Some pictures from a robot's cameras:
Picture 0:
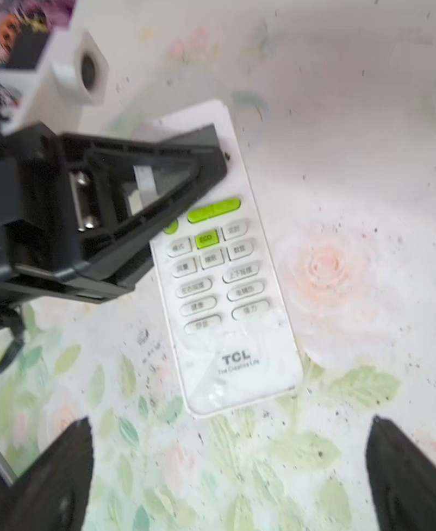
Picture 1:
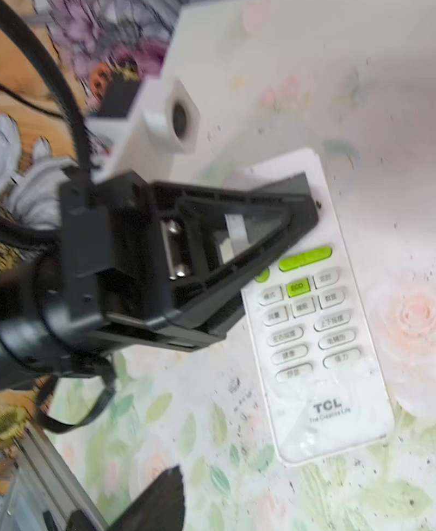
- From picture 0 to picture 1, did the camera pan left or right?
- left
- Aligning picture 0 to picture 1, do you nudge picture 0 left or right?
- right
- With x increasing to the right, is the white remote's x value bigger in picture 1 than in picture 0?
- yes
